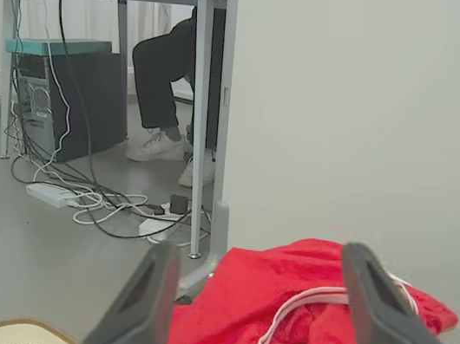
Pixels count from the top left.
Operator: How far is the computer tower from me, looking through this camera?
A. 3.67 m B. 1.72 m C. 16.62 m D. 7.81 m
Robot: B
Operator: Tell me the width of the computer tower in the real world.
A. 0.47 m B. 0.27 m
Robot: A
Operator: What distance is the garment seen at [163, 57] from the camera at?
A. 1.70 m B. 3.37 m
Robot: A
